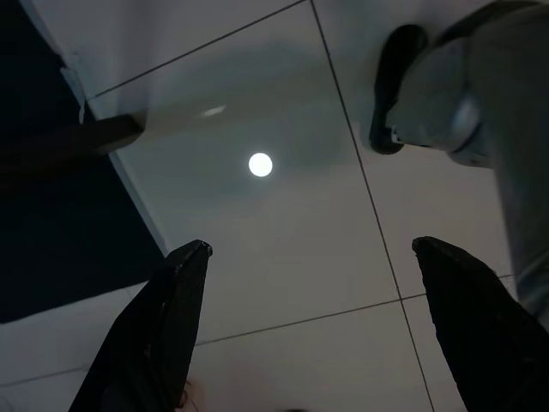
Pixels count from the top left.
[request] Please tell me the depth of point (x=533, y=323) as seen from the camera.
[reply] About 6.9 cm from the camera.
[request] i need the depth for point (x=201, y=265)
[reply] 10.2 cm, roughly.
[request] How far from the camera would you say point (x=334, y=68) is?
[reply] Looks like 56.7 cm.
[request] Which of point (x=433, y=303) or point (x=380, y=133) is the shorter distance from the camera?
[reply] Point (x=433, y=303).
